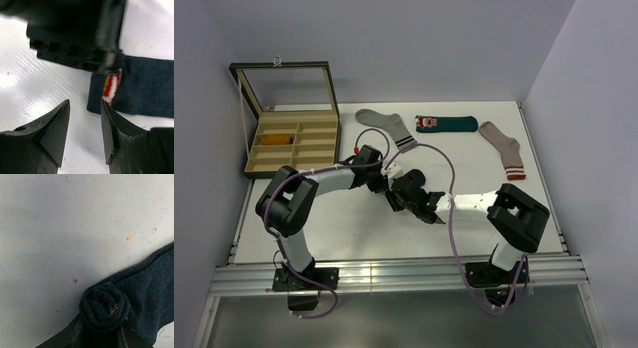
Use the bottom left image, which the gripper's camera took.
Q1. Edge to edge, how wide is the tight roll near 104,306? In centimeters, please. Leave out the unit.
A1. 3.2

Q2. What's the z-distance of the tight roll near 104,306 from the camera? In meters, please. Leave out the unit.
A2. 0.138

